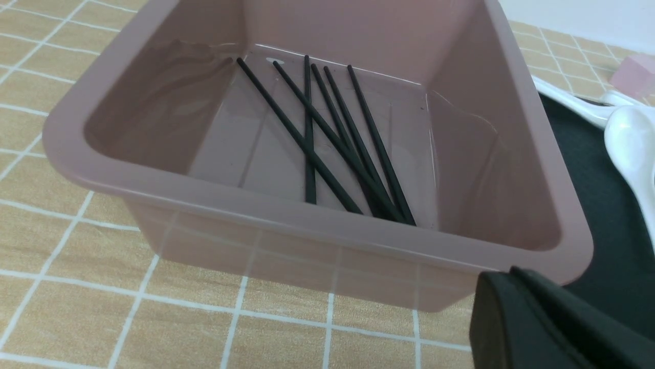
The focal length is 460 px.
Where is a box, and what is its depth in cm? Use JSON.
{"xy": [517, 128], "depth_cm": 26.1}
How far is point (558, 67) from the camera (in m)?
0.522
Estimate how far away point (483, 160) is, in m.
0.289
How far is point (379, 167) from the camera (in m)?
0.337
